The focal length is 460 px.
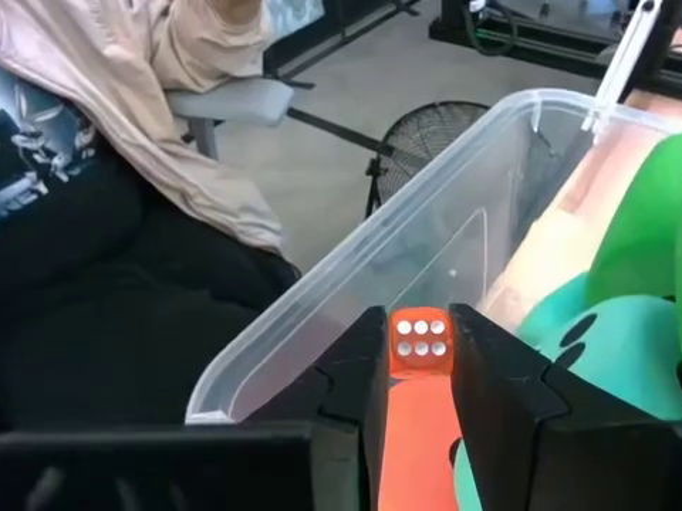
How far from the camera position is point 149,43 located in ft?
2.175

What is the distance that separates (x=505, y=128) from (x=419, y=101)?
192.0 cm

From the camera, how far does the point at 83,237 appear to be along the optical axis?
63.5 centimetres

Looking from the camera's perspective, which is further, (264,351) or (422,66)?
(422,66)

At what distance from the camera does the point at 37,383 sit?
554 millimetres

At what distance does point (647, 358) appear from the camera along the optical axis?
0.121m

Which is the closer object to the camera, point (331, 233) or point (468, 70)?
point (331, 233)

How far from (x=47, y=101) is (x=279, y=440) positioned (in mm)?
738

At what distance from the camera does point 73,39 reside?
61.7cm

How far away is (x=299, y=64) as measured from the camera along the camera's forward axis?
2.388m

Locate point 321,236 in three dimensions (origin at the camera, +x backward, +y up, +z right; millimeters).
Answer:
(-1537, 63, -60)

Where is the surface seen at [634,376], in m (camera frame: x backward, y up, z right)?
(-0.117, -0.033, 0.079)

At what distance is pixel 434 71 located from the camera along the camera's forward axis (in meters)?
2.210

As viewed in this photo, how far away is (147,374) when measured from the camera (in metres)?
0.540

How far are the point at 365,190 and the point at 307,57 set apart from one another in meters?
1.132

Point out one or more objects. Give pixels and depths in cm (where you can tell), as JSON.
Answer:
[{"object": "clear plastic bin", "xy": [355, 243]}, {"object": "fan", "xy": [426, 135], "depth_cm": 112.3}, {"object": "large orange die", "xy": [411, 440], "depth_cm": 19.5}, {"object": "small orange-red die", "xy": [419, 338], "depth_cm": 9.7}, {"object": "seated person", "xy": [103, 169], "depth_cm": 67.8}]

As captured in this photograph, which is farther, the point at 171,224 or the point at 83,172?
the point at 171,224

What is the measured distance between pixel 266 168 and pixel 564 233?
1568 mm
